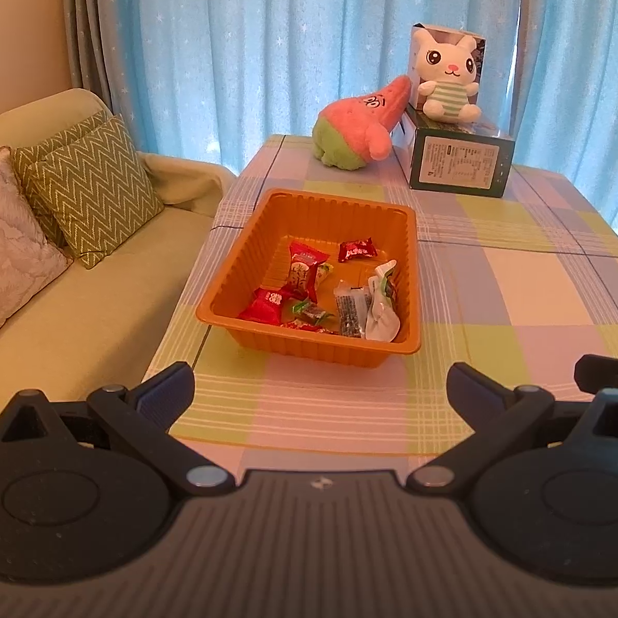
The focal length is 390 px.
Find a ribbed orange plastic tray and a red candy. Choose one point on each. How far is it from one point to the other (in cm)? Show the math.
Ribbed orange plastic tray: at (321, 221), depth ≈ 56.0 cm
Red candy: at (350, 249), depth ≈ 54.0 cm
Difference in the image plane ≈ 5.9 cm
Depth difference = 56.0 − 54.0 = 2.0 cm
Distance = √(difference in the image plane² + depth difference²) = √(5.9² + 2.0²) = 6.2 cm
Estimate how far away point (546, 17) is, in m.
0.704
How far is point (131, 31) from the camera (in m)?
1.099
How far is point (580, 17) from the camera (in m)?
0.672
